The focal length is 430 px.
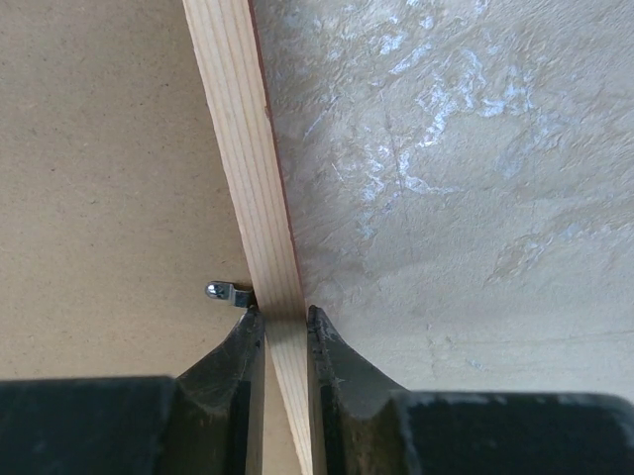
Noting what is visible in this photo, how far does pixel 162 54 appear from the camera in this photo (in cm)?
10.8

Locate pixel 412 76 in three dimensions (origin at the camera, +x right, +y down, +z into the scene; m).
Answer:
(0.026, -0.044, 0.120)

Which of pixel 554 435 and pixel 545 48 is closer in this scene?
pixel 554 435

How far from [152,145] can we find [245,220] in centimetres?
3.4

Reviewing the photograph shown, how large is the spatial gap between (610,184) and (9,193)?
0.623 ft

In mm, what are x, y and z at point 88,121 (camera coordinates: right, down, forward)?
(-63, -32, 115)

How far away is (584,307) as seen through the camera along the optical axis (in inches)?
6.89

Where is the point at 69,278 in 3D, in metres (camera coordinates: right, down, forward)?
(-0.086, 0.014, 0.143)

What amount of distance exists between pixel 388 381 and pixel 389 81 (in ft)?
0.263

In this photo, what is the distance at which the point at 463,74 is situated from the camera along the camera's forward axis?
121mm

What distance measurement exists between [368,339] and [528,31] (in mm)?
118

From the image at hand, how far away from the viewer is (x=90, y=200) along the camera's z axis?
128 millimetres

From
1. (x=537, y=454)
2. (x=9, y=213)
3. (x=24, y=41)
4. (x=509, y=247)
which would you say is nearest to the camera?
(x=537, y=454)

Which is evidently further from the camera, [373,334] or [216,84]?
[373,334]

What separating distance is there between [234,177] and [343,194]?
1.47 inches

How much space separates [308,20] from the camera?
109mm

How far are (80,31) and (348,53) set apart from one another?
0.068 meters

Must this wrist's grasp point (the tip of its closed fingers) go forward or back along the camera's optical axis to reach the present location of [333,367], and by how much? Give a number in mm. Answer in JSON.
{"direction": "back", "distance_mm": 59}

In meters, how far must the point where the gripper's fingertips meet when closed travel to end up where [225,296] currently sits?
0.024

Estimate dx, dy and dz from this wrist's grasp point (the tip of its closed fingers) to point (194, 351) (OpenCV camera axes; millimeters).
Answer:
(-39, 18, 22)

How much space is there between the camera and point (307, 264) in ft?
0.498

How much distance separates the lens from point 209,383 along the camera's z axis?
79mm

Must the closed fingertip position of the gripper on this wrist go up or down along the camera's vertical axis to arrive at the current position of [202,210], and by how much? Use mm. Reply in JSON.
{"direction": "up", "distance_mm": 37}

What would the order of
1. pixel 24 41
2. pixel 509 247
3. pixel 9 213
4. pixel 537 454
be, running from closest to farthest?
pixel 537 454, pixel 24 41, pixel 9 213, pixel 509 247

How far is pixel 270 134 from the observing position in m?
0.112

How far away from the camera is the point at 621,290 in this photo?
0.562ft
